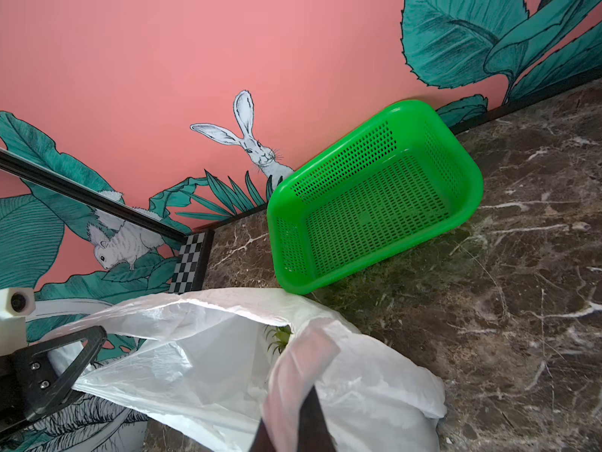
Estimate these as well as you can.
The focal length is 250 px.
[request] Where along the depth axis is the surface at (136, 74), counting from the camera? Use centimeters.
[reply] 47.0
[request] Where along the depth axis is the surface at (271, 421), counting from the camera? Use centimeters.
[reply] 6.5
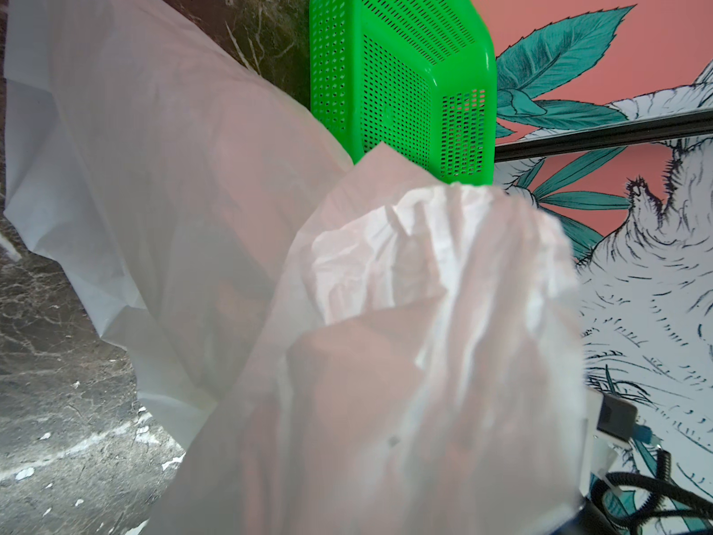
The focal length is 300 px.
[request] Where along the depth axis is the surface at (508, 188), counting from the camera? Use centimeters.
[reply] 80.0
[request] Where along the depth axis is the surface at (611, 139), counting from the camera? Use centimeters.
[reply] 67.0
